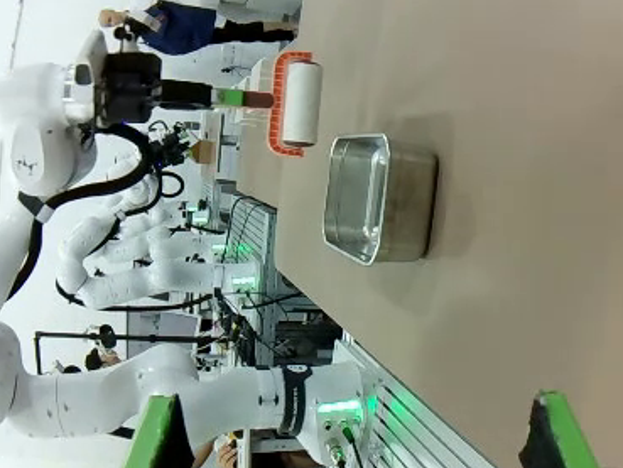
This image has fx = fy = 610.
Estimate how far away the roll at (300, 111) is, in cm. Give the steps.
Actual size ≈ 10.9 cm
Opposite edges: (297, 146), (306, 61)
Size in pixels = √((306 − 297)² + (146 − 61)²) = 85 px
Depth = focal length × actual size / size in pixels = 610 × 10.9 / 85 = 78.2 cm
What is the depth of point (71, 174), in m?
0.726
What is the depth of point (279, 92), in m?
0.762
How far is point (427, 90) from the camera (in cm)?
60.9
